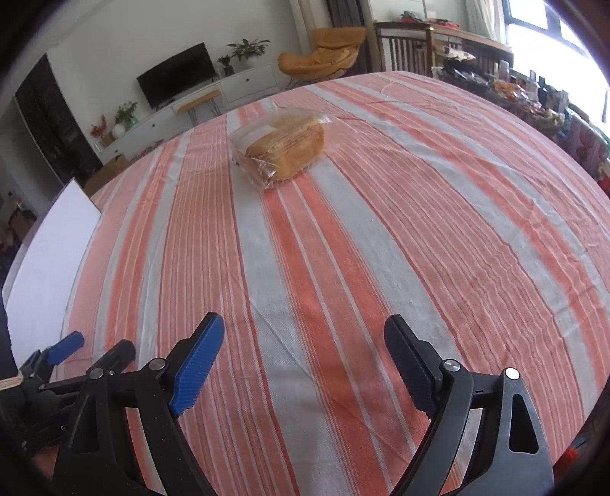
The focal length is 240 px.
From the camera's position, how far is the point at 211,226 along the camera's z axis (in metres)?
0.211

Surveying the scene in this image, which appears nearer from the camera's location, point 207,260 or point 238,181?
point 207,260

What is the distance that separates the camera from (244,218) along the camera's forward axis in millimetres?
206

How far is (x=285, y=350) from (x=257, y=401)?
0.035m

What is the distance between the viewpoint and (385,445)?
8.3 cm

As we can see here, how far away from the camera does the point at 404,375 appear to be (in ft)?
0.275

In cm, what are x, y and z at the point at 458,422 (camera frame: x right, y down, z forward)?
(4.4, 4.7, 4.1)

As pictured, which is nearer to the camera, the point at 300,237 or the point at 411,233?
the point at 411,233

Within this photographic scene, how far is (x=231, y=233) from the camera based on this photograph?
0.648 ft

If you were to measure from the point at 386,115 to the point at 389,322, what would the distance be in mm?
300

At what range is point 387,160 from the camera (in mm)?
214

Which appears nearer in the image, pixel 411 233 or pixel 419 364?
pixel 419 364

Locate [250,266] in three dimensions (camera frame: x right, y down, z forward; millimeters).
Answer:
(-38, 10, 171)

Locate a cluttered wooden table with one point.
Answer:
(477, 50)

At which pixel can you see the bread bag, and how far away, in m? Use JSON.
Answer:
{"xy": [284, 147], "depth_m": 0.194}

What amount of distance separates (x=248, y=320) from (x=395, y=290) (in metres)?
0.094

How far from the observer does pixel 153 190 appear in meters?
0.305

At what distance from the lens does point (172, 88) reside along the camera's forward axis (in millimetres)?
1898

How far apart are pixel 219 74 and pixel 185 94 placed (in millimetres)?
450
